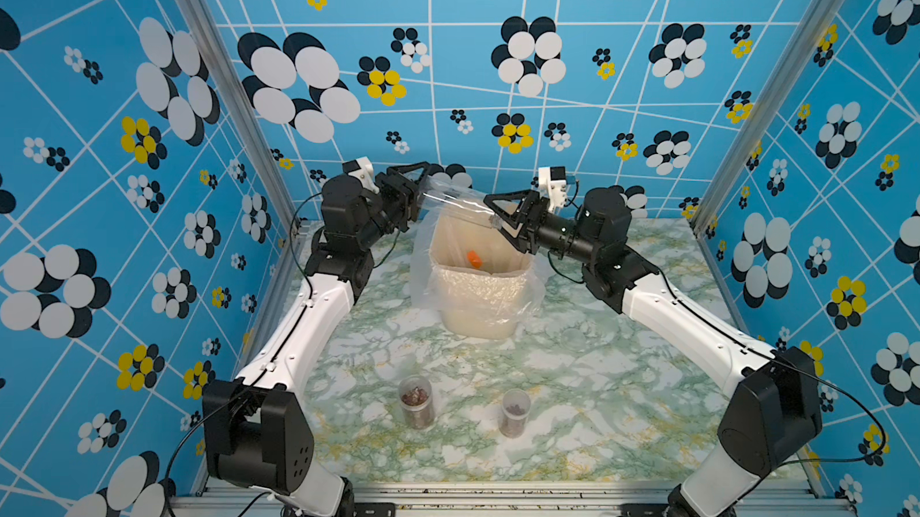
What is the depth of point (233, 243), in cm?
96.9
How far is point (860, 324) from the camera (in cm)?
75.7
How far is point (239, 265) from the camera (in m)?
1.007
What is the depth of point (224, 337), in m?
0.942
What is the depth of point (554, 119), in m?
1.026
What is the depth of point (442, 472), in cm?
81.4
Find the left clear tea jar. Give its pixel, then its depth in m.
(416, 391), 0.843 m
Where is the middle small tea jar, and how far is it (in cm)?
(515, 412), 77.0 cm
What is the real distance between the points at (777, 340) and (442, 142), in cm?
90.7
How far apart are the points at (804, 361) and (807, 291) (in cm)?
52.7
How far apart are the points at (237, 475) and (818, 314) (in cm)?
102.9
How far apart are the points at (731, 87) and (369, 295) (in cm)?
97.6
